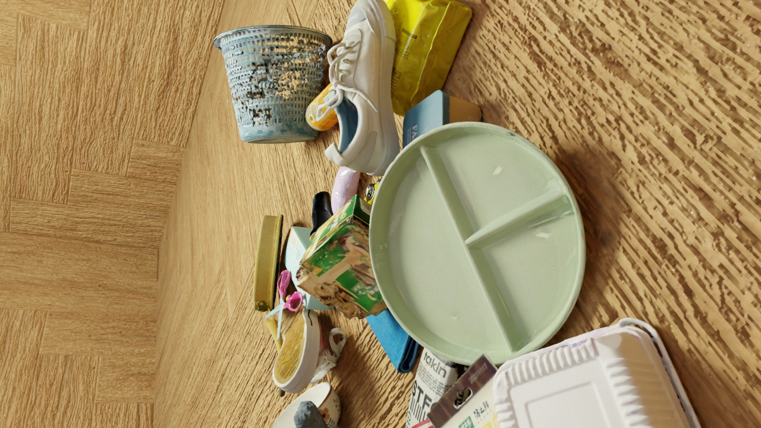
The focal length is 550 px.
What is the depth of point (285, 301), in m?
0.924
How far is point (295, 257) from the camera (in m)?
0.921
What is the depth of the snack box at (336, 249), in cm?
66.6
